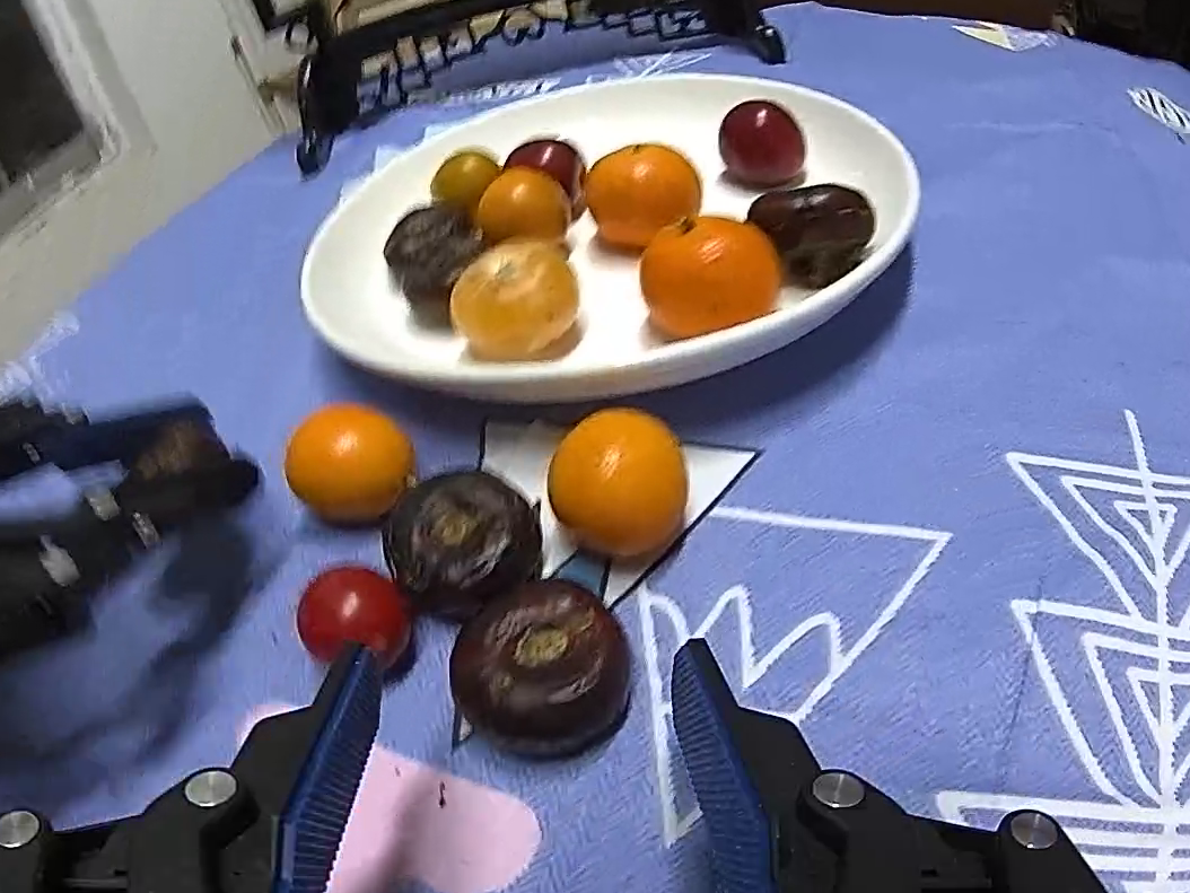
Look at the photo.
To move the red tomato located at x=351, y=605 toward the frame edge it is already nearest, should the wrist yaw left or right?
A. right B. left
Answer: A
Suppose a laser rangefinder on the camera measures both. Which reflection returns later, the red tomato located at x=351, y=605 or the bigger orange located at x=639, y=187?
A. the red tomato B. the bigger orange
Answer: B
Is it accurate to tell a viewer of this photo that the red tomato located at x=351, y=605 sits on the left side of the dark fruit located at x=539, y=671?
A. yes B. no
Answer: A
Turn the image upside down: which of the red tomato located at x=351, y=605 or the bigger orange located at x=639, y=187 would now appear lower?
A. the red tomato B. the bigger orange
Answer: B
